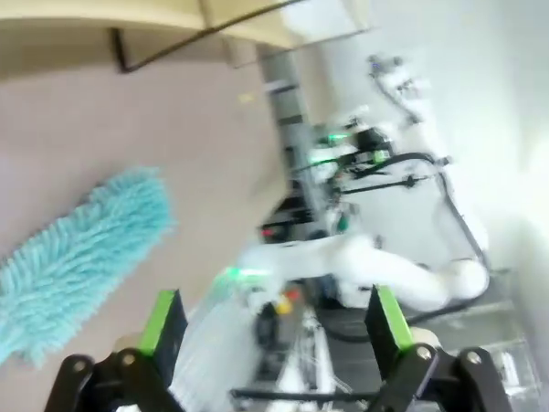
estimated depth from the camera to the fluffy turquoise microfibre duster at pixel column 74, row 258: 13 inches
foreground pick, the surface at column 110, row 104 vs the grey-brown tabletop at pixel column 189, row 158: The surface at column 110, row 104
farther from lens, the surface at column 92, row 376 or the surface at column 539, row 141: The surface at column 539, row 141
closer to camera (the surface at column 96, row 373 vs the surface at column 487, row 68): The surface at column 96, row 373
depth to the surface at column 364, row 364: 118 inches
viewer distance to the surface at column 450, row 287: 33 inches
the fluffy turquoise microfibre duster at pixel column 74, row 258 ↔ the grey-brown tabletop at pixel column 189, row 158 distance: 12 inches
